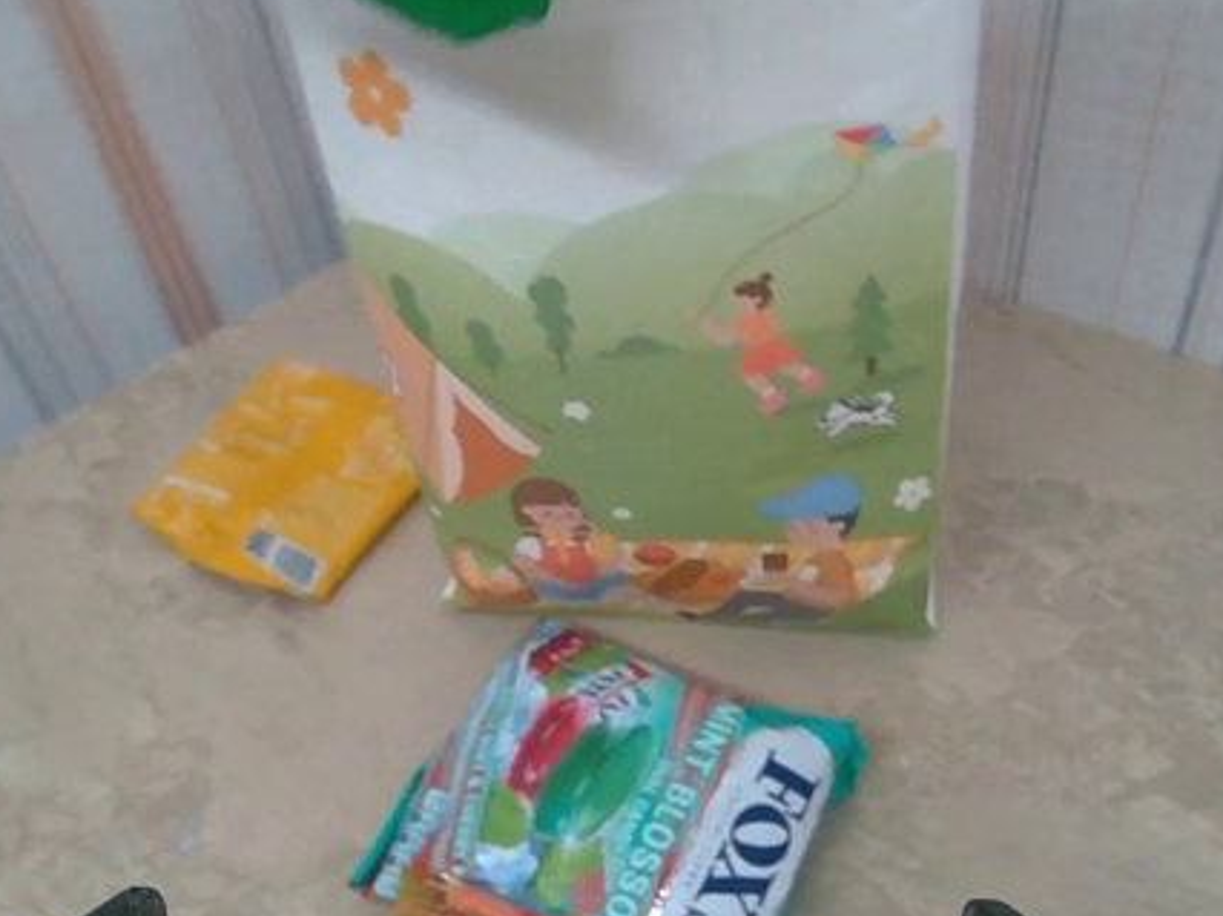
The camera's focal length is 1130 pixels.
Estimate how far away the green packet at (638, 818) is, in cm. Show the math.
Physical size: about 13.5 cm
Opposite edges: (440, 749), (793, 873)
Size in the image = sqrt((793 - 440)^2 + (873 - 749)^2) = 374 px
Depth = focal length * physical size / size in the image = 1130 * 13.5 / 374 = 40.8 cm
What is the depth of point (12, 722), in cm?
49.9
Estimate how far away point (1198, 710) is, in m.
0.406
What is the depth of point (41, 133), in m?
0.666
